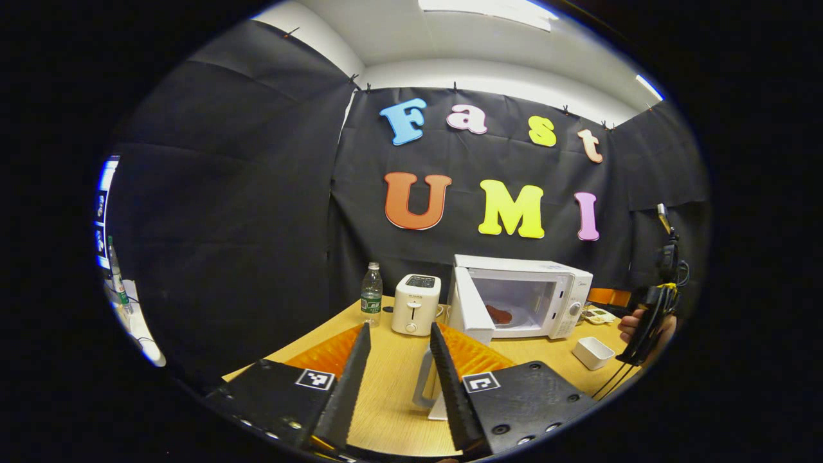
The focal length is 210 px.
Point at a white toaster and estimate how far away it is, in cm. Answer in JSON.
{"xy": [415, 314], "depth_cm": 50.1}
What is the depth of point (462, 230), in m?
0.89
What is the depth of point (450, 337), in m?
0.11
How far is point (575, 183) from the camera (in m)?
0.80
